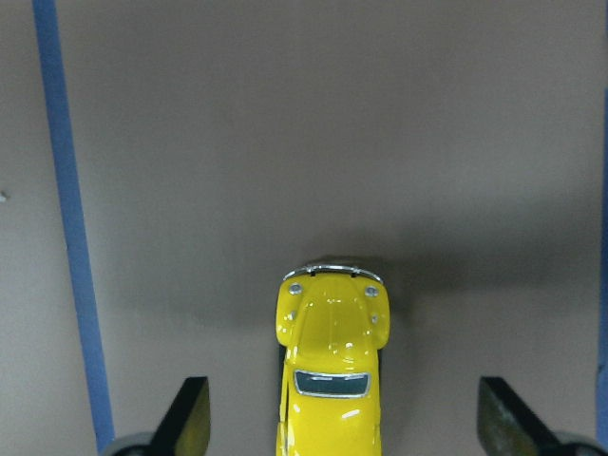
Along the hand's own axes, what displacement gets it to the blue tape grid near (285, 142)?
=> 2.2 centimeters to the left; 9.1 centimeters up; 4.2 centimeters forward
